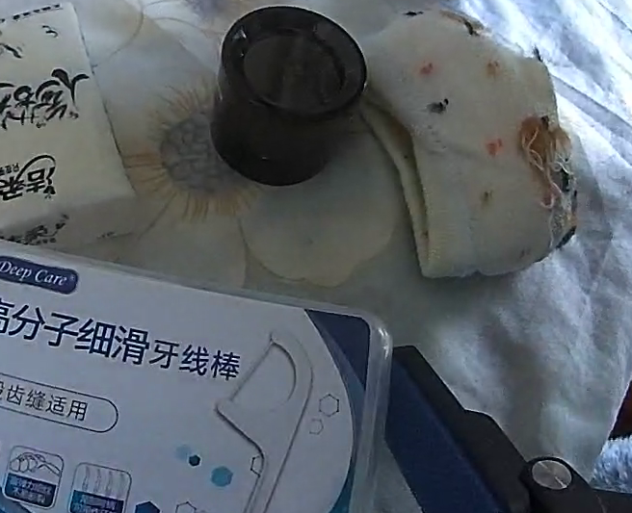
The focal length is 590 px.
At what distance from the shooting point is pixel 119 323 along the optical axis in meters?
0.111

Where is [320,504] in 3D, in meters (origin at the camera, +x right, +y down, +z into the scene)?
(0.003, 0.048, 0.109)

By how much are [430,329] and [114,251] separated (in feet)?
0.311

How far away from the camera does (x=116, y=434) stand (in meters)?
0.103

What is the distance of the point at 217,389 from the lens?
11.2cm

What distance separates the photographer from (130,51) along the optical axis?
0.185 meters

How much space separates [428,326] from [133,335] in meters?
0.095

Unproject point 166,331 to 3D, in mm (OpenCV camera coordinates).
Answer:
(-29, 15, 113)

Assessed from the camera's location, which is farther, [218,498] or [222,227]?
[222,227]

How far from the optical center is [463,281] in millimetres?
184

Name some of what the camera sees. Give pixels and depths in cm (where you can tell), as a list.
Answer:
- cream tissue pack [13, 124]
- black round cap [293, 95]: 14.5 cm
- clear dental floss pick box [148, 418]
- spotted sock [476, 148]

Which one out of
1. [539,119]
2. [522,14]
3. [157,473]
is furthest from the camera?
[522,14]

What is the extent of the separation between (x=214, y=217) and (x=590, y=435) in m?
0.144

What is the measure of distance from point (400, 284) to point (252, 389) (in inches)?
3.00

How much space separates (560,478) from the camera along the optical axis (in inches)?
3.34

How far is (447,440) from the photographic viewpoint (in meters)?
0.097

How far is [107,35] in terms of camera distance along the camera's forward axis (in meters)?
0.185

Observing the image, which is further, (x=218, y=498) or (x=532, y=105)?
(x=532, y=105)
